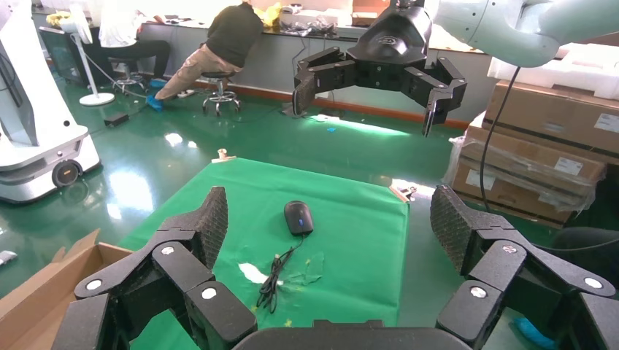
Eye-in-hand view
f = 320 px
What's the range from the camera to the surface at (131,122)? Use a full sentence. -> In this image, the depth of the surface at (131,122) is roughly 2.864 meters.
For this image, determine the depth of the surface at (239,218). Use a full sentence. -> The surface at (239,218) has a depth from the camera of 0.739 meters.
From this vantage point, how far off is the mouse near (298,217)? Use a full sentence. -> The distance from the camera to the mouse near (298,217) is 0.712 meters.
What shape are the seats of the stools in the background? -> Round
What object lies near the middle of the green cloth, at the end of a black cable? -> Mouse
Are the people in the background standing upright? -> No, they are seated on stools.
